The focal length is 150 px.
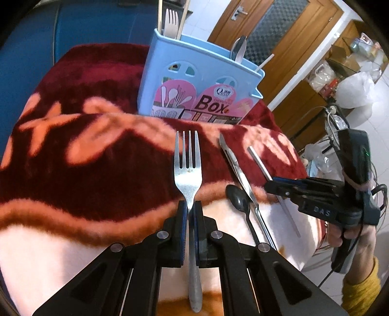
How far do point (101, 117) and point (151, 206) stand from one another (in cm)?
12.0

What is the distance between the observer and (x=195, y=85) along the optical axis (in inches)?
6.33

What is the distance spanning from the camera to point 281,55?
2.983 feet

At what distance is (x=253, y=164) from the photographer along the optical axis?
0.710 feet

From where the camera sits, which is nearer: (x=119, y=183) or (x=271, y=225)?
(x=119, y=183)

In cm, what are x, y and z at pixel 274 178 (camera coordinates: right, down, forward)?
(12.8, 1.9, 20.6)

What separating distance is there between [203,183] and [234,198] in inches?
1.59

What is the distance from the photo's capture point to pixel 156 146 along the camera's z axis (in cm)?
16.1

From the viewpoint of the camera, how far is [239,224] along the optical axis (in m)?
0.15

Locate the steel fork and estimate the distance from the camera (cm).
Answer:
(188, 170), 13.2 cm

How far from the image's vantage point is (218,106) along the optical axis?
20.1cm

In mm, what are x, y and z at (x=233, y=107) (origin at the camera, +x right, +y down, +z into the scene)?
(67, -91, 215)

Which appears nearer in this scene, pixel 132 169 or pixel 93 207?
pixel 93 207

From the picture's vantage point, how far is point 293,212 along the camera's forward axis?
201mm

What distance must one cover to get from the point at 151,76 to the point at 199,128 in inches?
3.87

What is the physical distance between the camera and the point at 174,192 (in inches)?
5.69

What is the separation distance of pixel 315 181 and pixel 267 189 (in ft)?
0.28

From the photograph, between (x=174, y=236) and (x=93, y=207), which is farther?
(x=93, y=207)
